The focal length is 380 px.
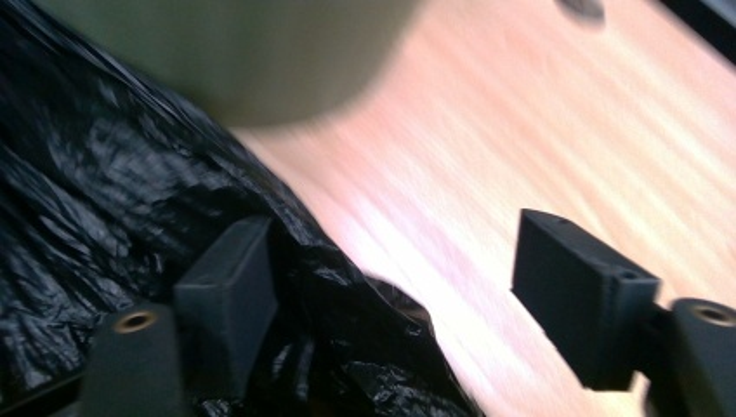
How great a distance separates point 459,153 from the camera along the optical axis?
0.620 ft

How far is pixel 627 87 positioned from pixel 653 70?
4.3 cm

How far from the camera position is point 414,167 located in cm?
17.7

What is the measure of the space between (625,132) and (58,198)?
0.939 feet

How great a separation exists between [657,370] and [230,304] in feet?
0.243

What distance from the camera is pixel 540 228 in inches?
3.43

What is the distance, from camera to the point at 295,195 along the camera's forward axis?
0.152 m

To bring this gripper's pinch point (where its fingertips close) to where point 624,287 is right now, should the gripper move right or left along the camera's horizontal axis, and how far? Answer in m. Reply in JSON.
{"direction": "right", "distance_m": 0.036}

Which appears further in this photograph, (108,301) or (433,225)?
(433,225)

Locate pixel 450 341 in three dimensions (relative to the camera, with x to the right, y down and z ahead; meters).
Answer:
(0.033, 0.052, 0.147)

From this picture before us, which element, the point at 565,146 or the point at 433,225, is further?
the point at 565,146

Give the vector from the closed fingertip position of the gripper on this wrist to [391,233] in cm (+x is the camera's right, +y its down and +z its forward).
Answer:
(0.1, 0.4, 4.7)

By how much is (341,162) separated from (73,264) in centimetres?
10.1

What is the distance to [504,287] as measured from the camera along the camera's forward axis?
16.4cm

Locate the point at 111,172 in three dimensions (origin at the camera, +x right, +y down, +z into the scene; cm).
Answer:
(-8.0, -1.1, 11.7)

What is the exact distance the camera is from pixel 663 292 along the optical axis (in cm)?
19.0

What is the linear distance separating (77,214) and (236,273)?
0.071 m

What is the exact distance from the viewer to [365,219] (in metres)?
0.159

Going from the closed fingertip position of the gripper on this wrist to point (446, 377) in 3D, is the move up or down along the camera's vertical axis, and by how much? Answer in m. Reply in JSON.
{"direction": "down", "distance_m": 0.049}

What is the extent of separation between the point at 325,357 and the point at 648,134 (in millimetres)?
251

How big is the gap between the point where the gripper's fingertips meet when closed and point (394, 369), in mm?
44

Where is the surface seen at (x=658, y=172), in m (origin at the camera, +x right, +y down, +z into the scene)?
(0.178, -0.022, 0.229)

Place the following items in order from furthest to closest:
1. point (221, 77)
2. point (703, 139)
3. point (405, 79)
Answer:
point (703, 139) → point (405, 79) → point (221, 77)

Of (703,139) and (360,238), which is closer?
(360,238)

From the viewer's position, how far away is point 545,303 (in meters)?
0.086

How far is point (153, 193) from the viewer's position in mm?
119

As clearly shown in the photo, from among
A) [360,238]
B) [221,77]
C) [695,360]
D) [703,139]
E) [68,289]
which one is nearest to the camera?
[695,360]
